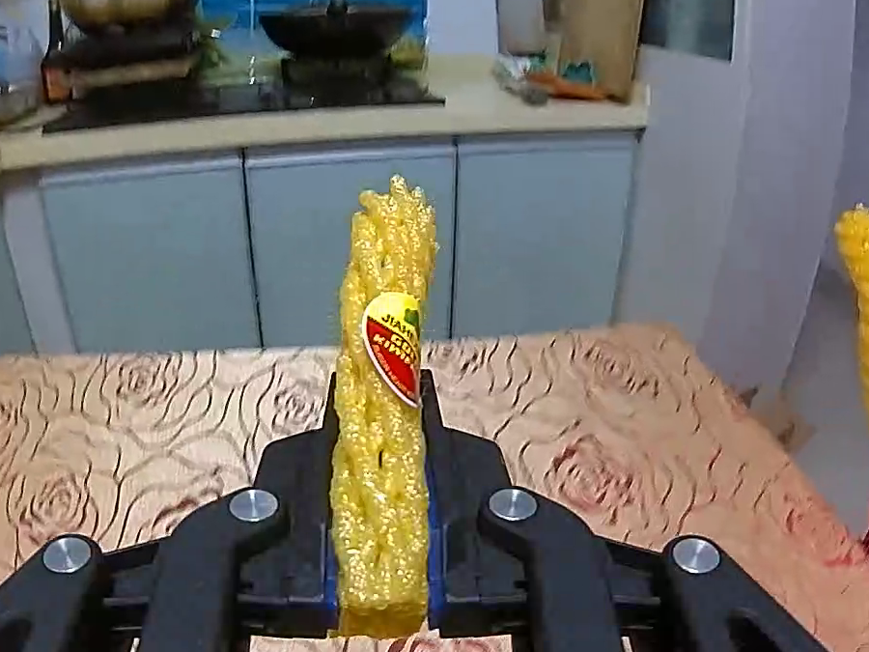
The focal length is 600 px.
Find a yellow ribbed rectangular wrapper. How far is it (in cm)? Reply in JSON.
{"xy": [376, 466], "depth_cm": 7.7}
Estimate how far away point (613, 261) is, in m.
1.164
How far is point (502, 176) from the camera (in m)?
1.046
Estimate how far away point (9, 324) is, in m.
0.893
